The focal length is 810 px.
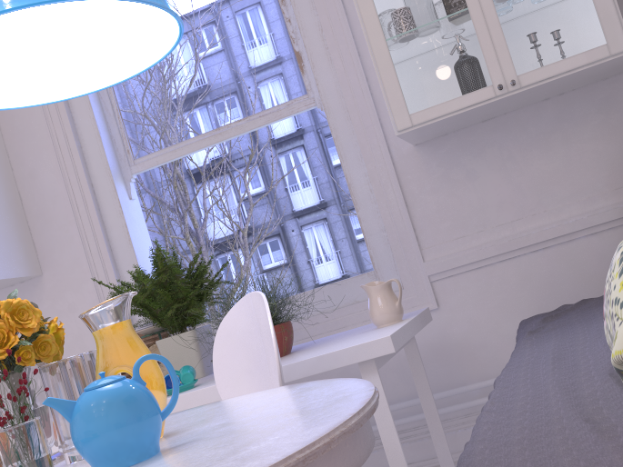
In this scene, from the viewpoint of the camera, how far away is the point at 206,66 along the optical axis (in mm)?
3624

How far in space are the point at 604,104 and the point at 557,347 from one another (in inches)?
53.9

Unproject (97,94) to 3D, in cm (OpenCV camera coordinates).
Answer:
(-99, -65, 376)

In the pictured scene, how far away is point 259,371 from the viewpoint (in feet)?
6.87

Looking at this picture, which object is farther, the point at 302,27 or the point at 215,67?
the point at 215,67

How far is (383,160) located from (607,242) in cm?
92

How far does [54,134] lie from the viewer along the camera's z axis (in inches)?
145

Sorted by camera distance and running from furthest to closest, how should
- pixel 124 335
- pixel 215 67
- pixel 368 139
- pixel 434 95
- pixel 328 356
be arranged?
pixel 215 67 → pixel 368 139 → pixel 434 95 → pixel 328 356 → pixel 124 335

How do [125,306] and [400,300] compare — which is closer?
[125,306]

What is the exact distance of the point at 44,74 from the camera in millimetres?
1925

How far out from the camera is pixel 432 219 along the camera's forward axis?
3.20 metres

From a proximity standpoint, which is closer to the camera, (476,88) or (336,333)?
(476,88)

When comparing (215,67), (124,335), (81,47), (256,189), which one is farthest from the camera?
(256,189)

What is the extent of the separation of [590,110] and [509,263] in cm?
65

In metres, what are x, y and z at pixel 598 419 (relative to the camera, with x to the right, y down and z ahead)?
(0.44, 0.29, 1.23)

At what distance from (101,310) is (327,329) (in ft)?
6.48

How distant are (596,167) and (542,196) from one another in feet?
0.73

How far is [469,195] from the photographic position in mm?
3159

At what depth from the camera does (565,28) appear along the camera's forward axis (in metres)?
2.67

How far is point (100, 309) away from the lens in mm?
1417

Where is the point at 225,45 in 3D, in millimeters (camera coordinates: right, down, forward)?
(-382, -832, 3596)

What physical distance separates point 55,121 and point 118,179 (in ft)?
1.26

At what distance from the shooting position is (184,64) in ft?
12.0
